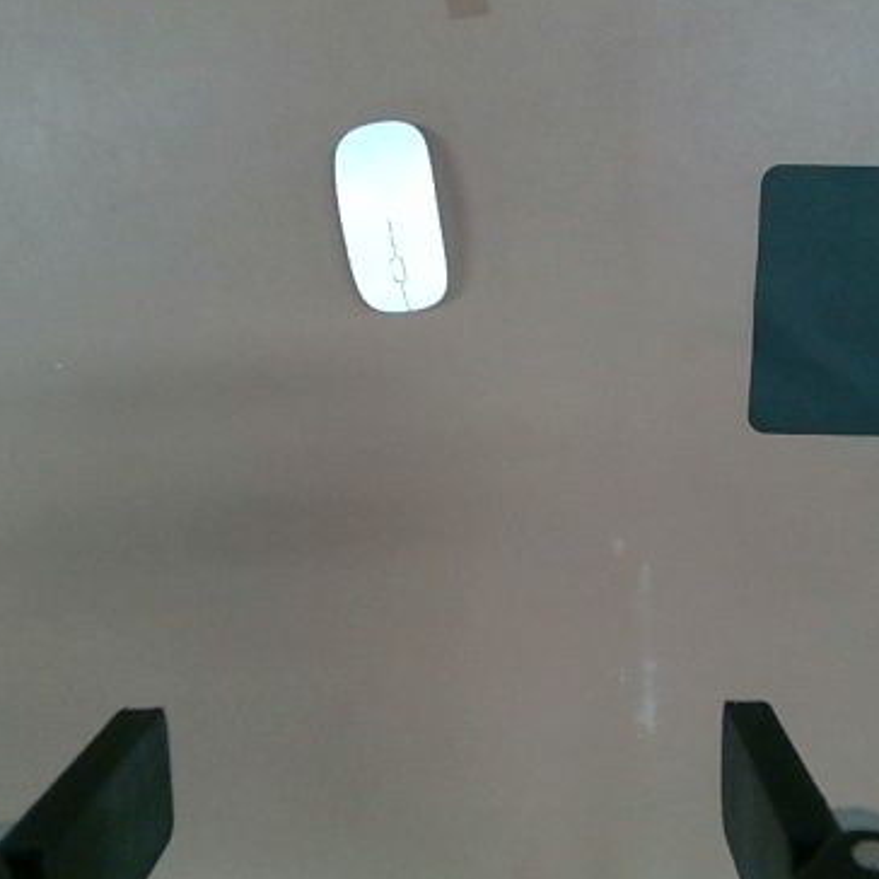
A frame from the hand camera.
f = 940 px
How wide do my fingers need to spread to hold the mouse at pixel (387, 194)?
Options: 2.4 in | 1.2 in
2.4 in
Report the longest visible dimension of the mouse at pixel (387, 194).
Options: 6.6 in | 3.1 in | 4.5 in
4.5 in
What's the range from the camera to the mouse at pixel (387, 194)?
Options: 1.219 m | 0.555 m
0.555 m
